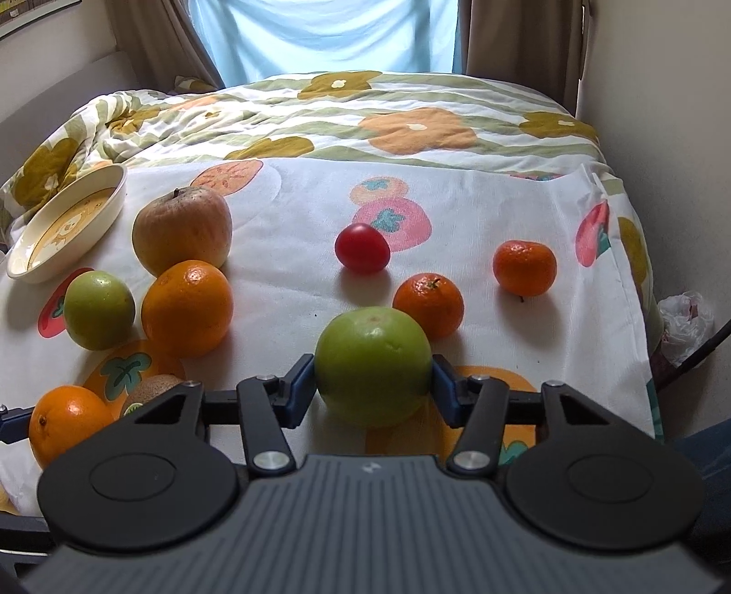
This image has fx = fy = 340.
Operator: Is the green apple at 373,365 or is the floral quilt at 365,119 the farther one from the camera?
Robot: The floral quilt.
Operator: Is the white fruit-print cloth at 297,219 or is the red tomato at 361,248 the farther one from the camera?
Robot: The white fruit-print cloth.
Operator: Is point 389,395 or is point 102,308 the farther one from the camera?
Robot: Point 102,308.
